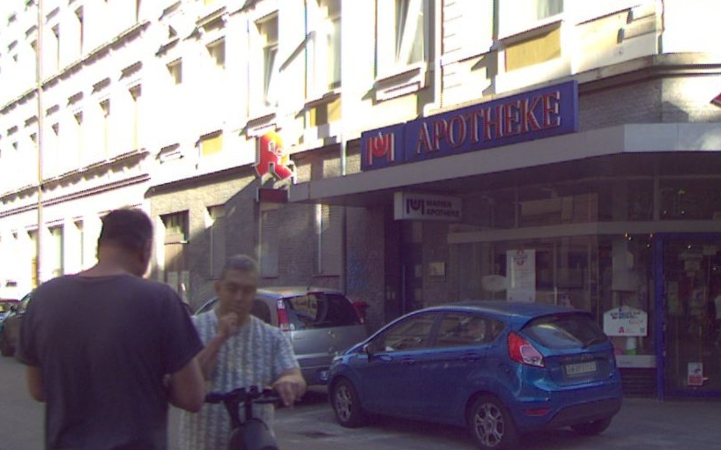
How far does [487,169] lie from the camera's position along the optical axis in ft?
39.0

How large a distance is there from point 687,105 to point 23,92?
2896 centimetres

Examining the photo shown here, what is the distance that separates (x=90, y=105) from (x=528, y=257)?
19.8m

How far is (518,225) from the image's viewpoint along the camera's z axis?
16.0 m

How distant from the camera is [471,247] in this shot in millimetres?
14561

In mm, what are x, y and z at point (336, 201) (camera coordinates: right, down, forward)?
(-418, -408, 16208)

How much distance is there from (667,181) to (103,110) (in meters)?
20.2

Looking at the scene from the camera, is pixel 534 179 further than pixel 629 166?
Yes

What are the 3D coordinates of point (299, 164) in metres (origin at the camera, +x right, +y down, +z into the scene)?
(-1.26, -1.22, 18.59)

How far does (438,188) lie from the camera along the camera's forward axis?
553 inches

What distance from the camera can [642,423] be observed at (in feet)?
31.7

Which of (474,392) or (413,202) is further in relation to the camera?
(413,202)

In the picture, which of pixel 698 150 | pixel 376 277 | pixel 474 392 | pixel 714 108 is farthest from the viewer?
pixel 376 277

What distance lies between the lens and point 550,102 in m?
11.0

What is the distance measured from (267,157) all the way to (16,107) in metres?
21.1

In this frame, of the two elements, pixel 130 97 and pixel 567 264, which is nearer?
pixel 567 264

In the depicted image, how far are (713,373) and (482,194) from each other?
464 centimetres

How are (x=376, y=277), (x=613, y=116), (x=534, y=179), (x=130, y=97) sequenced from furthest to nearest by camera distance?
(x=130, y=97) → (x=376, y=277) → (x=534, y=179) → (x=613, y=116)

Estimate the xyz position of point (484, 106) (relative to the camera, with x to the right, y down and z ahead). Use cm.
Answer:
(169, -155, 1193)

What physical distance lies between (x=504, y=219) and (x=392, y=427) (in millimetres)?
6589

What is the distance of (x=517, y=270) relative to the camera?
13098 millimetres

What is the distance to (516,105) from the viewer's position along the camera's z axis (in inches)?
452

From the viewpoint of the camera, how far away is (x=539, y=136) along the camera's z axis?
11.0 meters
